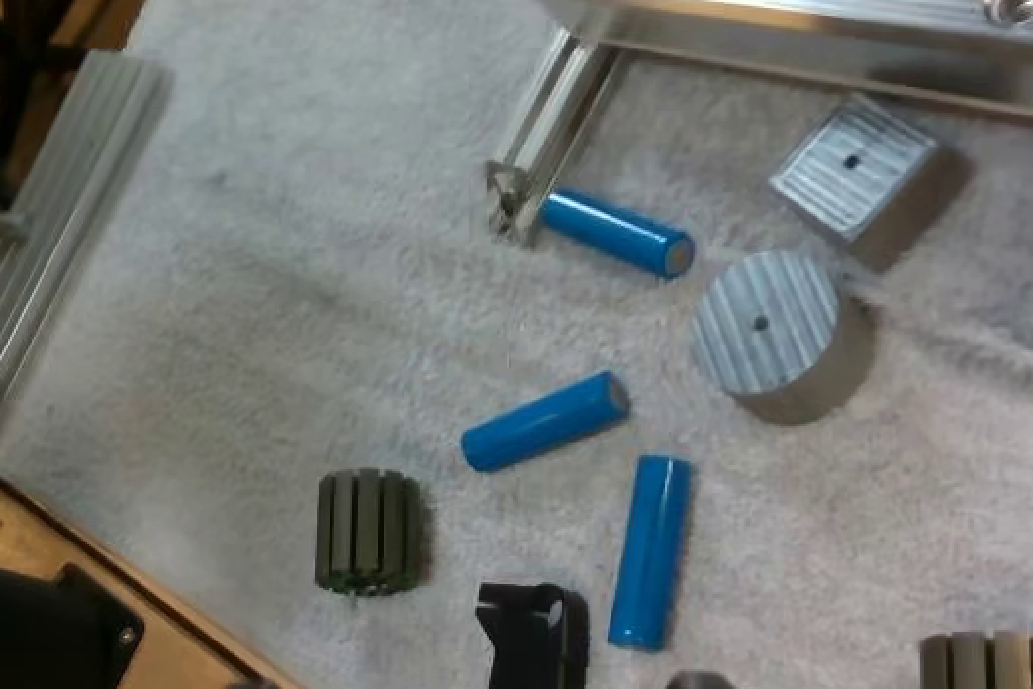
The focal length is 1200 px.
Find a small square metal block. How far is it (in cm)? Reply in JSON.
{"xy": [867, 181], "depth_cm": 37.7}
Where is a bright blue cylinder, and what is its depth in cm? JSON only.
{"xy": [661, 250], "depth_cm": 43.5}
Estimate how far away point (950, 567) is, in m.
0.35
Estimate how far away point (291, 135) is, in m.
0.63
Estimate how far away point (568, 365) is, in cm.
46.2
